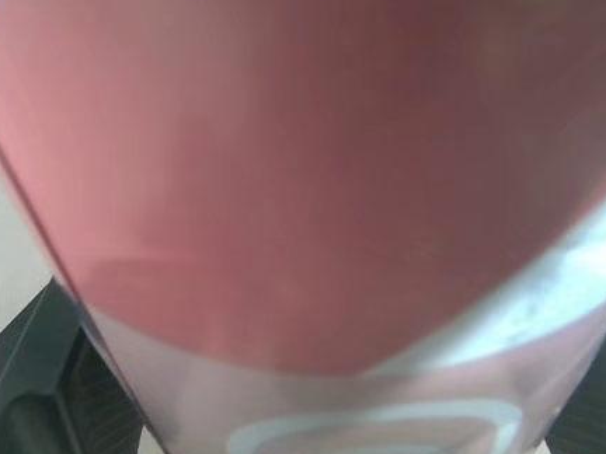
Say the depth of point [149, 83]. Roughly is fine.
5 cm
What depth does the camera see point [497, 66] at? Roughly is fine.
4 cm
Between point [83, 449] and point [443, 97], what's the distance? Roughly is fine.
6 cm
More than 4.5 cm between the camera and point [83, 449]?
yep
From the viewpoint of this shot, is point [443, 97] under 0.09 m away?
yep
